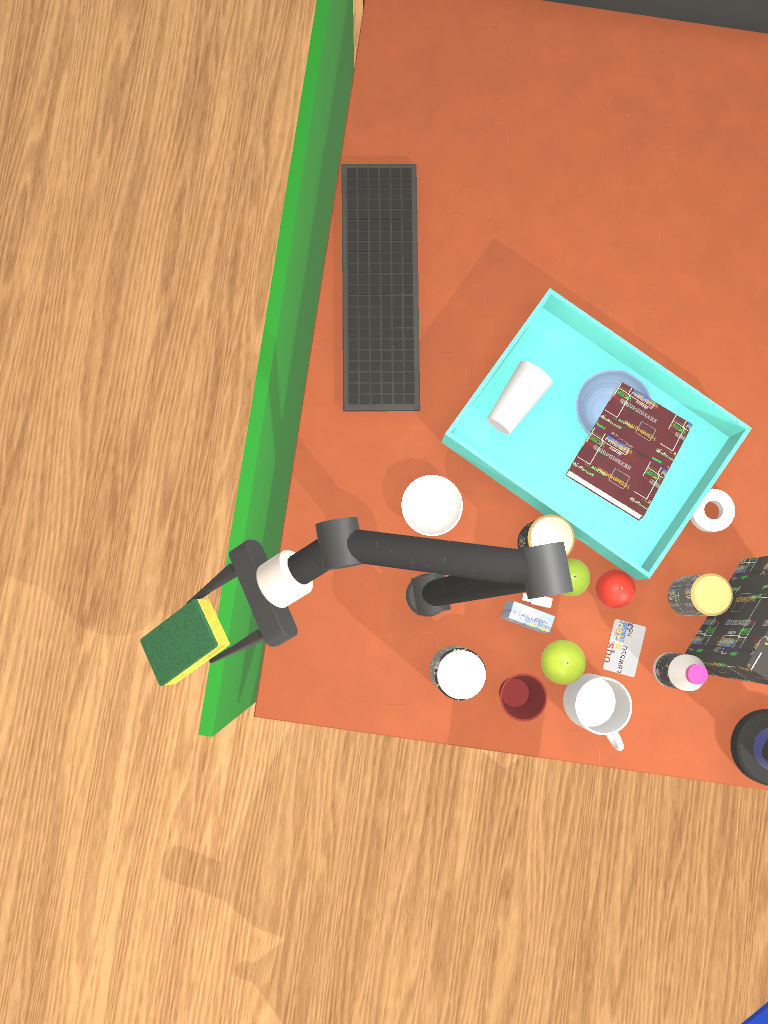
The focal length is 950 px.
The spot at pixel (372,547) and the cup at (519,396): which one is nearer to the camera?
spot at pixel (372,547)
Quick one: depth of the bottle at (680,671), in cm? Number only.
147
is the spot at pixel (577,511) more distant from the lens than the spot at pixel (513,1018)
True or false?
False.
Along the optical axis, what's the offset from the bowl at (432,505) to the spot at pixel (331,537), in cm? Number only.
-44
